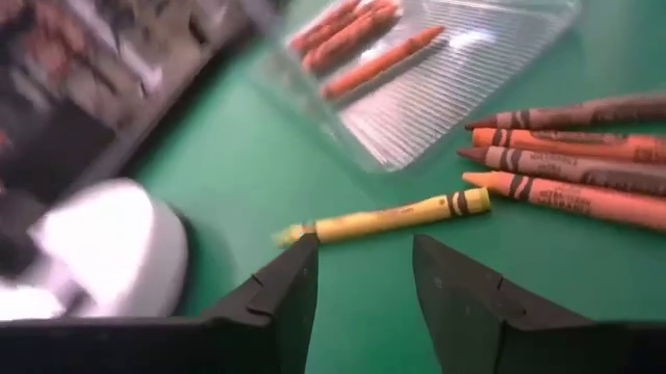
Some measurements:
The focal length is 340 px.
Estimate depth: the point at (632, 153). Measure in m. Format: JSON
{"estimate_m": 0.107}

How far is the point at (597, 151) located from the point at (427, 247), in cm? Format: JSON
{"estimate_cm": 7.2}

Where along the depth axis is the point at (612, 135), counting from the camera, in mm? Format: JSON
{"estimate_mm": 113}

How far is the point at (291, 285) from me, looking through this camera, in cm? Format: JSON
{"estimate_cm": 6.9}

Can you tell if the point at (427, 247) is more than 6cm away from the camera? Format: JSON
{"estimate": true}

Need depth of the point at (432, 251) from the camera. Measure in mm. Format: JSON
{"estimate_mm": 90}

